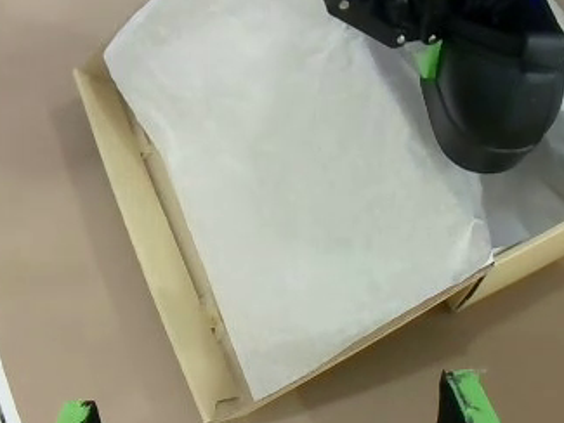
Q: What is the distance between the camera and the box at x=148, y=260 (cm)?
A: 46.6 cm
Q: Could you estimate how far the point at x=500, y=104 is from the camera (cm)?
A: 31.3 cm
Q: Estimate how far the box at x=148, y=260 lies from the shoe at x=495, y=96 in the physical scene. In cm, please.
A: 27.9 cm
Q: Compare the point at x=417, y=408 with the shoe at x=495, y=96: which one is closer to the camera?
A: the shoe at x=495, y=96
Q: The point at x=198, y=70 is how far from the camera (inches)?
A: 19.7 in
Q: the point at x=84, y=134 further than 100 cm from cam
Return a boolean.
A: false
